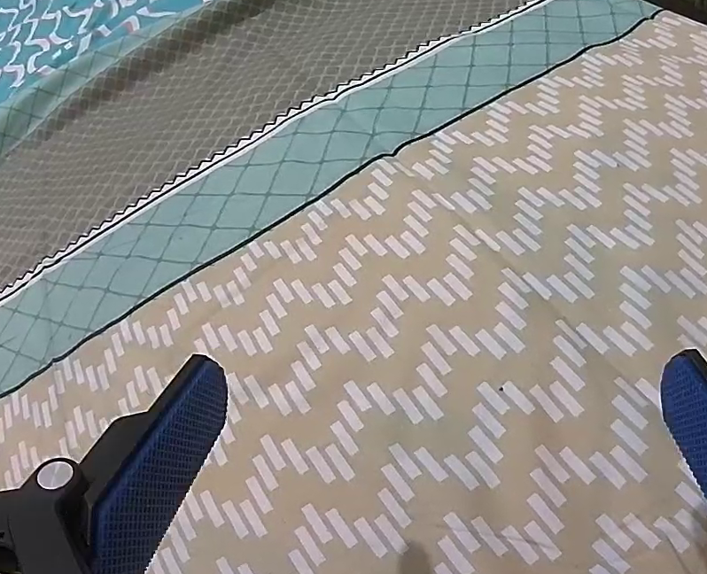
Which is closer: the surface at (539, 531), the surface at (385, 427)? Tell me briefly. The surface at (539, 531), by the look of it.
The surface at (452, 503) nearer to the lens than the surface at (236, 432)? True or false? true
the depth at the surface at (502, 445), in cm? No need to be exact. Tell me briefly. Roughly 18 centimeters from the viewpoint.
